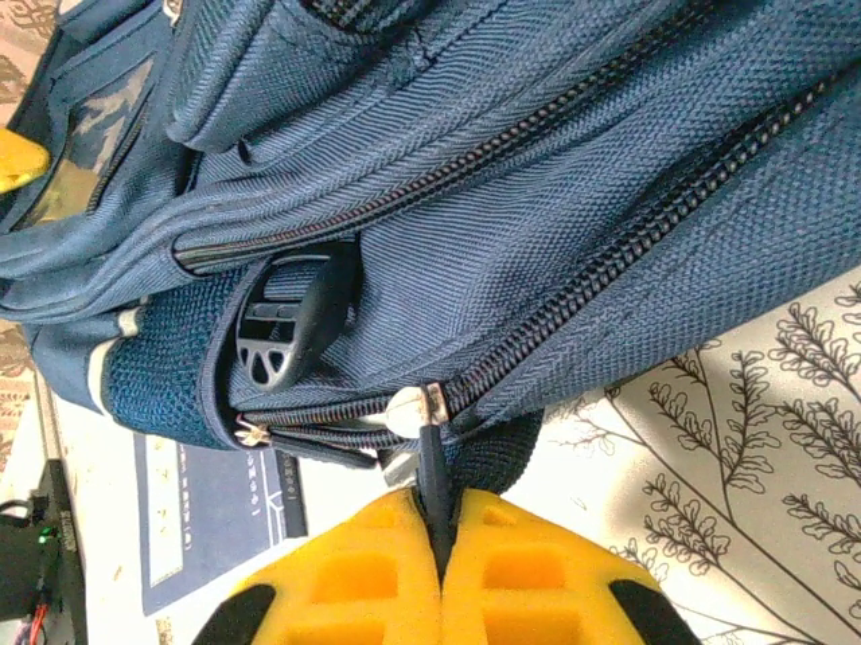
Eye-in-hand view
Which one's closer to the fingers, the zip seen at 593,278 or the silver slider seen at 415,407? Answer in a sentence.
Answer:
Pretty sure it's the silver slider.
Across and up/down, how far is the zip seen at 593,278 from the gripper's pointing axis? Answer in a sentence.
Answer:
It's 0.025 m to the right and 0.042 m up in the gripper's frame.
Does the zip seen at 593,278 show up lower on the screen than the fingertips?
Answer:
No.
